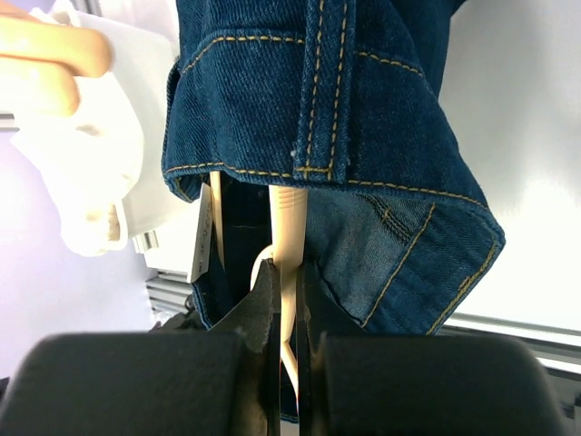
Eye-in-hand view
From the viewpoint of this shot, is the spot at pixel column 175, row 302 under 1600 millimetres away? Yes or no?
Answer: Yes.
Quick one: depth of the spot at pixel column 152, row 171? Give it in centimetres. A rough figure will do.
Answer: 54 centimetres.
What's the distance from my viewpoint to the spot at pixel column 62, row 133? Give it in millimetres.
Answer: 451 millimetres.
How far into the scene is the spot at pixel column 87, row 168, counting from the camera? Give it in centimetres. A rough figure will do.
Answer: 46 centimetres.
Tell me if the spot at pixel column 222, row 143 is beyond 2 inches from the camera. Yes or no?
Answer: Yes.
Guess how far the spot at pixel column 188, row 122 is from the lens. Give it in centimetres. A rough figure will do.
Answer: 11 centimetres.
